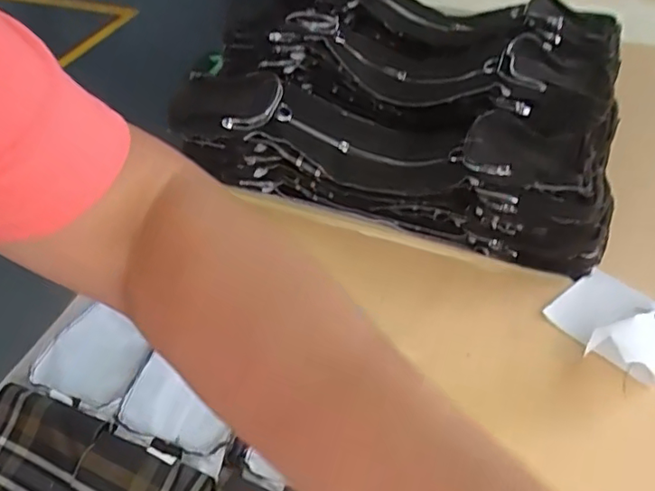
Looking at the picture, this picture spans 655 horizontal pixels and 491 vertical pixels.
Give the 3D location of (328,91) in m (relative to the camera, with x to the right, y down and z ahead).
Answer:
(0.001, -0.216, 0.803)

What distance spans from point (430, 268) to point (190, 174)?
0.470 meters

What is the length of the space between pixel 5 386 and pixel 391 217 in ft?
1.541

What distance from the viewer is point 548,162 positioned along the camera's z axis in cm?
65.7

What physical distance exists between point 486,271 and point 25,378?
0.509m

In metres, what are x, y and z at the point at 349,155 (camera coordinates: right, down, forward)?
(0.028, -0.116, 0.744)

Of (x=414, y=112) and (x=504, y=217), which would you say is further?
(x=414, y=112)

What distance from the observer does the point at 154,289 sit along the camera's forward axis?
9.63 inches

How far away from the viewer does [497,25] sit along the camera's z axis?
0.833 m

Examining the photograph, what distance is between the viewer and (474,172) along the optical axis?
657 mm

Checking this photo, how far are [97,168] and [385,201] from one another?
1.678 ft

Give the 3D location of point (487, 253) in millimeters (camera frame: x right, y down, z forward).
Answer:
(192, 9, 705)

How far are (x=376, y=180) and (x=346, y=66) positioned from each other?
202 millimetres

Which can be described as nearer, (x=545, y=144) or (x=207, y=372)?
(x=207, y=372)

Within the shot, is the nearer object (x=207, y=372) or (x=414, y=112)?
(x=207, y=372)

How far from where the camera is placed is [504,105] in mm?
715

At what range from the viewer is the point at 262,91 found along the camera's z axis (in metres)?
0.737

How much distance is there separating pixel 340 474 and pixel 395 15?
85.4cm

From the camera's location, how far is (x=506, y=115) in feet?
2.324

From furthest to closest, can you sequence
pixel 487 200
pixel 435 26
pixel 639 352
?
1. pixel 435 26
2. pixel 487 200
3. pixel 639 352

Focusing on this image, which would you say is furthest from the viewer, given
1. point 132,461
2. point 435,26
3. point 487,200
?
point 435,26

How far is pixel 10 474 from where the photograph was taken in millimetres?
477

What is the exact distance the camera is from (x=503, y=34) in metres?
0.821
